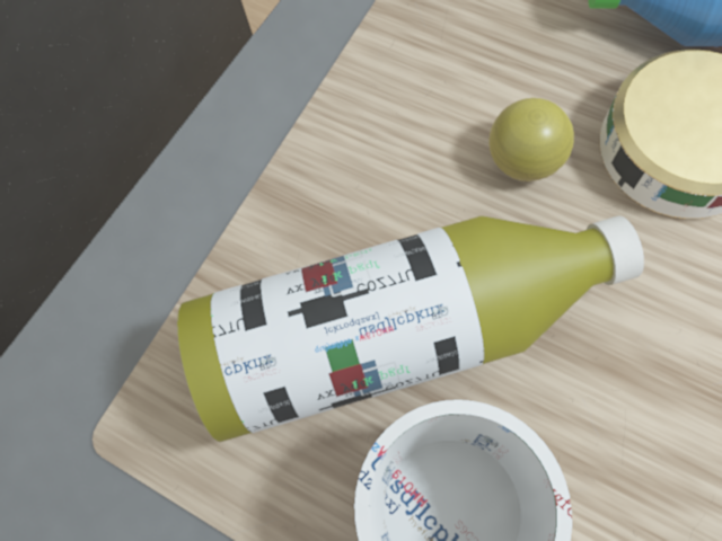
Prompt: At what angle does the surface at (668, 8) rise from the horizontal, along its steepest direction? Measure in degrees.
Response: 83°

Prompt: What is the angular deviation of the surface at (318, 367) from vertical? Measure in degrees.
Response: 51°

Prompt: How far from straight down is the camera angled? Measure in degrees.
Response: 21°

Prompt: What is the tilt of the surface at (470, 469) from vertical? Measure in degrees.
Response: 90°

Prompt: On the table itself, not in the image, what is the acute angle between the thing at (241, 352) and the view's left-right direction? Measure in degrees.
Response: 16°

